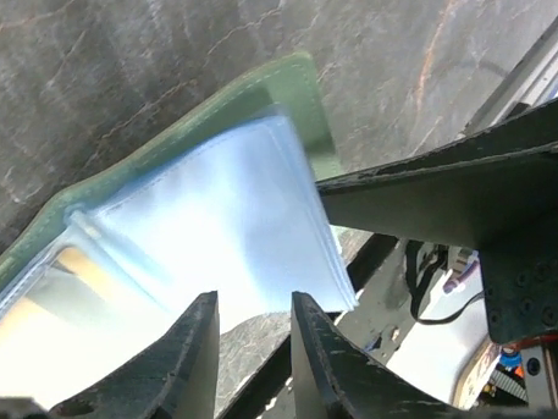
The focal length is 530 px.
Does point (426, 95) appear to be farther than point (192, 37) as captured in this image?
Yes

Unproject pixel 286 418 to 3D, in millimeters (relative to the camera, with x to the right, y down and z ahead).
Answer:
(4, 127, 315)

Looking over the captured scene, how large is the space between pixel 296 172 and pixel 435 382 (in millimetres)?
503

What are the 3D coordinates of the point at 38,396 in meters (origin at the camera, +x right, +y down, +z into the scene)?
(-0.075, 0.059, 0.160)

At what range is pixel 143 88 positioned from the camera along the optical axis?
6.24 inches

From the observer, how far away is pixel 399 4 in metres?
0.259

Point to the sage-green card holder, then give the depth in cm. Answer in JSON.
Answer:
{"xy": [274, 81], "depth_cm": 15.5}

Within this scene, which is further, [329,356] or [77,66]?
[77,66]

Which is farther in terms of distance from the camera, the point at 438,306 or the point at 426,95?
the point at 438,306

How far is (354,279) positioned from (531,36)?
0.855 ft

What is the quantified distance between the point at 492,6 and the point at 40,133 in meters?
0.311

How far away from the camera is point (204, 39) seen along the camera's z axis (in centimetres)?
17.1

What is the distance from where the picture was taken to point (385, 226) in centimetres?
18.2

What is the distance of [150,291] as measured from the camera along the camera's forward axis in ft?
0.585

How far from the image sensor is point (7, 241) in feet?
0.458

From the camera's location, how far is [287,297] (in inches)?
7.63

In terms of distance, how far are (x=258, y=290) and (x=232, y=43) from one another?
8.6 cm

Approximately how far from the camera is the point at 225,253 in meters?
0.175
